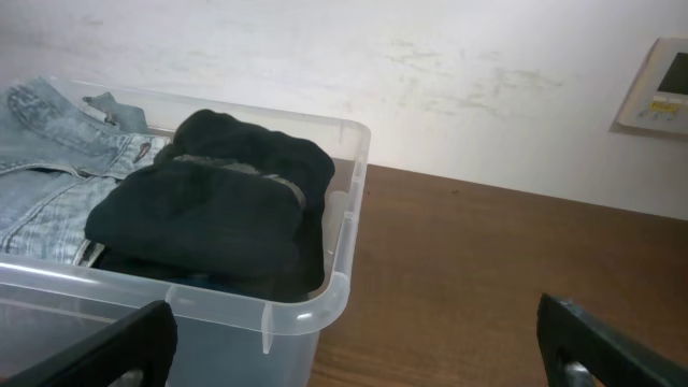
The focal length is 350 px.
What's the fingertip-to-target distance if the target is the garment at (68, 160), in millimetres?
322 mm.
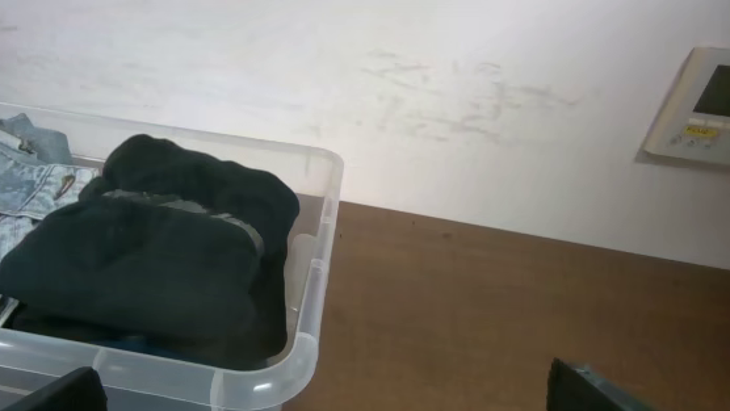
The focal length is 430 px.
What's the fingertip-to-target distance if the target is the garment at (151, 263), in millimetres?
124 mm.
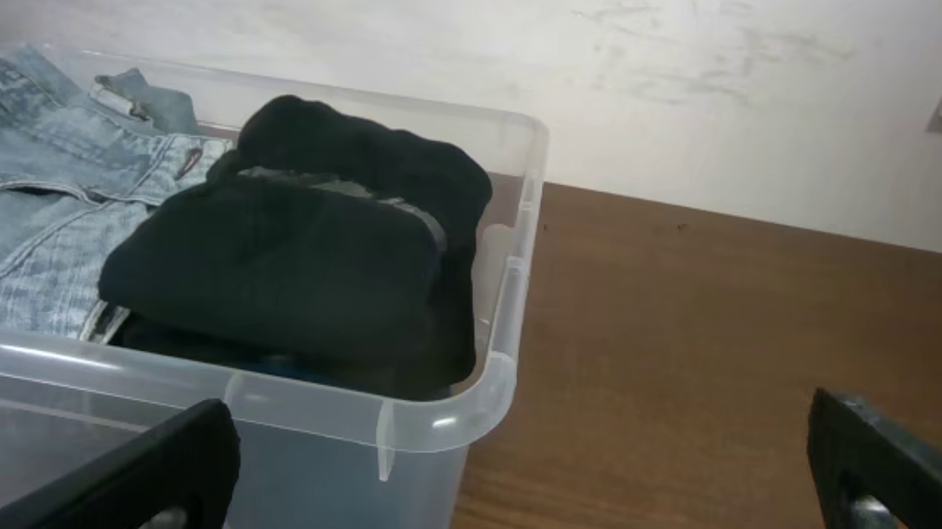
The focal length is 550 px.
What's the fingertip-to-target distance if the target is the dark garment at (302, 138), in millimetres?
208 mm.
